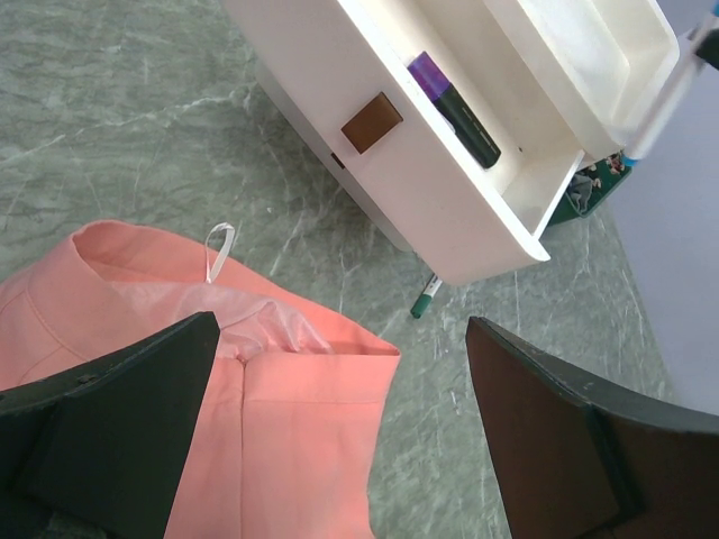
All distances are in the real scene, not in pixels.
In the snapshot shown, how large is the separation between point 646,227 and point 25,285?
3.290ft

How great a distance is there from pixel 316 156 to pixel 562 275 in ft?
1.532

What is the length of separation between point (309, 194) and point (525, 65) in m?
0.234

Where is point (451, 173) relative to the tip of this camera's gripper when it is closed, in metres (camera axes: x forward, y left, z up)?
(0.110, -0.061, 0.076)

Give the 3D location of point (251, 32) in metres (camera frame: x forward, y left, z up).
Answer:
(0.273, 0.067, 0.150)

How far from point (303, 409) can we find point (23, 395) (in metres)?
0.284

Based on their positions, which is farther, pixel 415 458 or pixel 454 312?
pixel 454 312

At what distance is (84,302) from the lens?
245mm

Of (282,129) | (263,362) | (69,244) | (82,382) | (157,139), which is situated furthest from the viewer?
(282,129)

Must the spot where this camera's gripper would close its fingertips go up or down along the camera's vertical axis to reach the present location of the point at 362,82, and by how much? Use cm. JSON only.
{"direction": "up", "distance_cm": 12.7}

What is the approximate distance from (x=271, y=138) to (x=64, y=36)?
0.189 m

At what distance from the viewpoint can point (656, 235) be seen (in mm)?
867

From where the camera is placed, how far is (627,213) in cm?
90.4

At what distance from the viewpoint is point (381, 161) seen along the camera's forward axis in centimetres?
28.2

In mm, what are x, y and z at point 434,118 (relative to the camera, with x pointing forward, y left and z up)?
(248, -43, 87)

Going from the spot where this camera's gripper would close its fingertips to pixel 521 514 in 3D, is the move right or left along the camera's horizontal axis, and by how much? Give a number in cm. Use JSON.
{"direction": "right", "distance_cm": 4.4}

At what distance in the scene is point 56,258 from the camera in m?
0.242

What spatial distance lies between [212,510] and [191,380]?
20.3 centimetres

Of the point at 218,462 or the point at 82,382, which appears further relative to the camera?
the point at 218,462

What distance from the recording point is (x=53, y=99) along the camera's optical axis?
342 mm

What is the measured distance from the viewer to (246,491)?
298mm

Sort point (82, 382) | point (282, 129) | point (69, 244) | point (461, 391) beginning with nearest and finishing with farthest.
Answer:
point (82, 382), point (69, 244), point (282, 129), point (461, 391)

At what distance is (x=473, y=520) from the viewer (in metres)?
0.467

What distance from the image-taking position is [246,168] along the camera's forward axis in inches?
16.79

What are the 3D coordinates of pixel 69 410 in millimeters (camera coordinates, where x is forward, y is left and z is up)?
(75, 50, -24)

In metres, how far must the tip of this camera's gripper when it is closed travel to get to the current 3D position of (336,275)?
0.305

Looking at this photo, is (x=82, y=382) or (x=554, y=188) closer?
(x=82, y=382)
